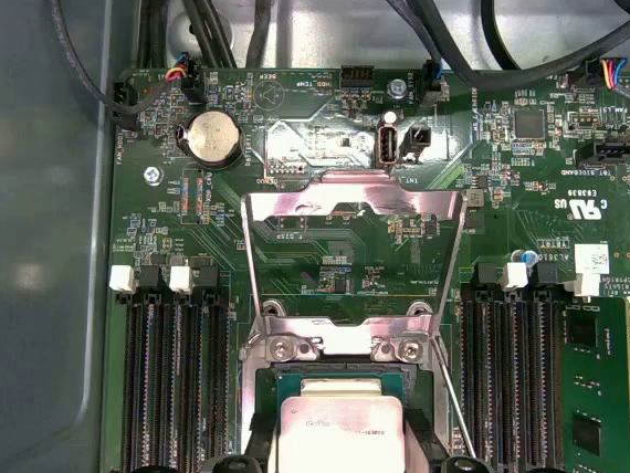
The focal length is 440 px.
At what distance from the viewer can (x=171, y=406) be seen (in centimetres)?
15.8

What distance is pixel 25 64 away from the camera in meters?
0.124

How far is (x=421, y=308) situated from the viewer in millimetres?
163

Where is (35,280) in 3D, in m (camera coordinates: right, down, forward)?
(-0.082, 0.013, 0.128)

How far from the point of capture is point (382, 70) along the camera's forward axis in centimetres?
17.5

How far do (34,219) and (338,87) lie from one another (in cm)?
11.6

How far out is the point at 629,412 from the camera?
0.128 m

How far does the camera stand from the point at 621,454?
12.9 centimetres

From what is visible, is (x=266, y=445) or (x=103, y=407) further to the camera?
(x=103, y=407)

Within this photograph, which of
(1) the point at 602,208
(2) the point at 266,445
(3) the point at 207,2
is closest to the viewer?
(2) the point at 266,445

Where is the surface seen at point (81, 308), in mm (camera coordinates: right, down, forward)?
(-82, 26, 153)

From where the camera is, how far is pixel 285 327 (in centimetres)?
15.9

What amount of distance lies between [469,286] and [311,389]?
0.069m

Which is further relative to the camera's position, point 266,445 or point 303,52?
point 303,52

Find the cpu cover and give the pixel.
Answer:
(350, 192)

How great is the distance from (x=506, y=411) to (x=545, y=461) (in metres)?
0.022

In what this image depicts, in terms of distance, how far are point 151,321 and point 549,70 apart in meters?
0.176

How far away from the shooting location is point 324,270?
0.543 feet
